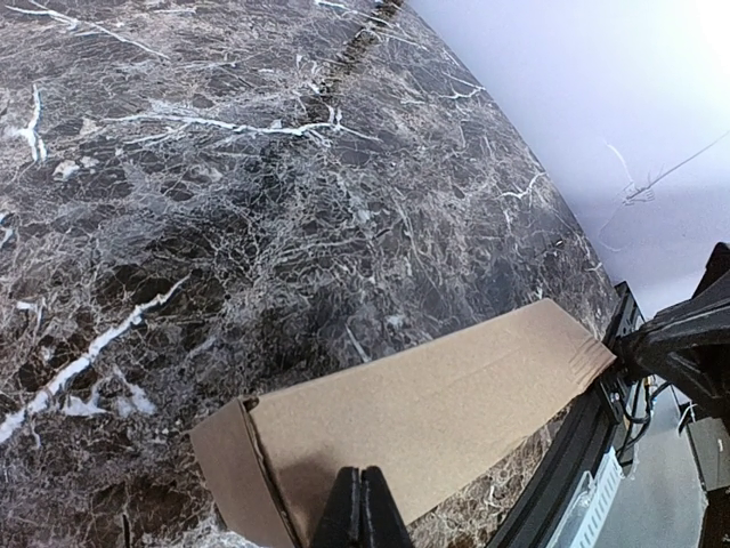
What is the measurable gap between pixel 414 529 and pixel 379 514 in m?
0.16

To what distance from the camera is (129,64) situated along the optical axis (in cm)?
22.6

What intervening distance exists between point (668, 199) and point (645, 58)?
0.764 feet

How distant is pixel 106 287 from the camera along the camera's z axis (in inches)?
6.53

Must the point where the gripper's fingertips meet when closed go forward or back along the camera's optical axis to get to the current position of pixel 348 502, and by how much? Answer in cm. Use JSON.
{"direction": "back", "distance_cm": 1.9}

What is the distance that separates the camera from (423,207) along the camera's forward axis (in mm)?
327

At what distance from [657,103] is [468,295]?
0.50 m

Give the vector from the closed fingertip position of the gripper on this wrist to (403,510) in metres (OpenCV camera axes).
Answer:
(0.011, 0.013, 0.005)

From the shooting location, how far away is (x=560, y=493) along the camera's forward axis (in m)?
0.27

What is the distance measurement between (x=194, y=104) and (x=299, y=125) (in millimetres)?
84

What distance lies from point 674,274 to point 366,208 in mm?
598

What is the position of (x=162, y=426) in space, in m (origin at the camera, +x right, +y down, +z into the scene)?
(-0.088, 0.068, 0.154)

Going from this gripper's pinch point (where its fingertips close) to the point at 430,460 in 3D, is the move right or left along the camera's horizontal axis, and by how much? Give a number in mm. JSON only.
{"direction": "right", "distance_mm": 21}

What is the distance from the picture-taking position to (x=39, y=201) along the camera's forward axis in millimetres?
159

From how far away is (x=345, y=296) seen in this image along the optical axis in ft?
0.80

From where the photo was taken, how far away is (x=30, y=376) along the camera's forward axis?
128mm

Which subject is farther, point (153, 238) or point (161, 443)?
point (153, 238)

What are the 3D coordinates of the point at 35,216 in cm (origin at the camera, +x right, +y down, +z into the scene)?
(-16.7, -3.1, 15.5)

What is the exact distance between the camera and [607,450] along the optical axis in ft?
1.10

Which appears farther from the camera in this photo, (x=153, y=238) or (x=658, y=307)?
(x=658, y=307)

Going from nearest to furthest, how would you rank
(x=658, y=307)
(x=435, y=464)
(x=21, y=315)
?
(x=435, y=464) < (x=21, y=315) < (x=658, y=307)

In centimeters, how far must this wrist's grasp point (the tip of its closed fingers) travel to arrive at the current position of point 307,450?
1.8

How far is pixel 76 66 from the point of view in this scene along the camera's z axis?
0.656 ft

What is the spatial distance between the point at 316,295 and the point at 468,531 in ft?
0.60

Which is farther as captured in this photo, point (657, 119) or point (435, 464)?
point (657, 119)

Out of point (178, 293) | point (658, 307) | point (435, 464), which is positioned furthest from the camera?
point (658, 307)

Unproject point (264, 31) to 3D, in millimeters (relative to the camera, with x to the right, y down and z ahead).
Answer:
(-89, -239, 326)
